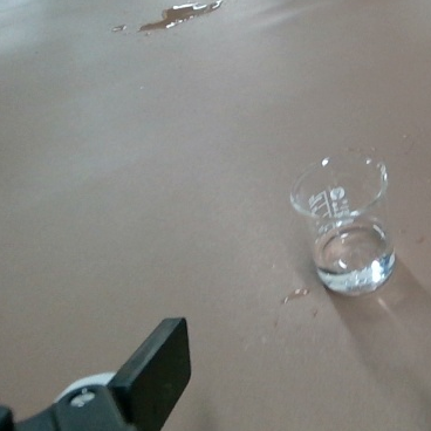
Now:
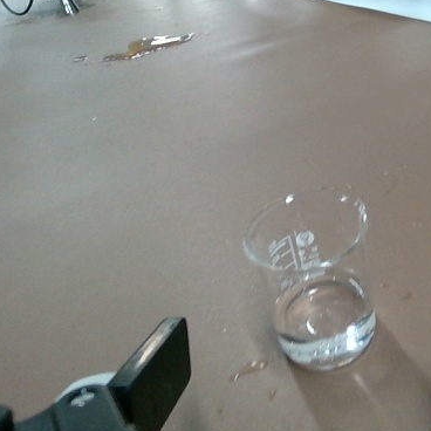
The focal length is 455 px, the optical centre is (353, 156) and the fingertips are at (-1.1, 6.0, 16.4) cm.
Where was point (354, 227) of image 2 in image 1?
[377, 184]
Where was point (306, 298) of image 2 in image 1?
[339, 240]
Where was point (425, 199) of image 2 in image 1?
out of view
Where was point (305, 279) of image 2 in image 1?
[337, 225]
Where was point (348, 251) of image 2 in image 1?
[372, 203]
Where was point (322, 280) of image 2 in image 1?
[351, 227]
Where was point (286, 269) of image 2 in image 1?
[323, 217]
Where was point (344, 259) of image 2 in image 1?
[369, 209]
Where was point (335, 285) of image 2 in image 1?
[362, 230]
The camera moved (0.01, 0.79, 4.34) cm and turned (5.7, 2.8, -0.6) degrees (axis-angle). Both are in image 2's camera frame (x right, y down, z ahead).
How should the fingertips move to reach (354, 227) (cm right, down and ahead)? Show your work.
In image 1: (377, 184)
Lens distortion: small
Corrected for the turn = (377, 184) rotated by (-5.7, -2.8, 0.6) degrees = (354, 230)
Parallax in y = 230 - 227 = 3 px, too small to triangulate
Depth by eye: about 26.0 cm
Right of the camera = (x - centre x) * depth / focal length = (354 - 353) * 26.0 / 455 = 0.1 cm
Down from the camera = (y - centre y) * depth / focal length = (227 - 156) * 26.0 / 455 = 4.1 cm
From the fingertips = (right, down, depth) - fingertips = (0.1, 4.1, 26.0) - (-1.1, 6.0, 16.4) = (1.2, -1.9, 9.6) cm
Would closing now pinch that exact spot? no
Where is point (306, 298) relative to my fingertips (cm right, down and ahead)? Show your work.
In image 1: (339, 240)
Lens distortion: small
Corrected for the turn = (339, 240) rotated by (-5.7, -2.8, 0.6) degrees = (315, 288)
Parallax in y = 288 - 298 = -10 px
Pixels from centre = 288 - 156 = 132 px
Depth = (focal length * move down - pixels from centre * move ahead) / parallax = (455 * 0.79 - 132 * 4.34) / (-10) = (359.45 - 572.88) / (-10) = -213.43 / (-10) = 21.3 cm
Right of the camera = (x - centre x) * depth / focal length = (306 - 353) * 21.3 / 455 = -2.2 cm
Down from the camera = (y - centre y) * depth / focal length = (298 - 156) * 21.3 / 455 = 6.6 cm
From the fingertips = (right, down, depth) - fingertips = (-2.2, 6.6, 21.3) - (-1.1, 6.0, 16.4) = (-1.1, 0.6, 4.9) cm
Would closing now pinch that exact spot? no
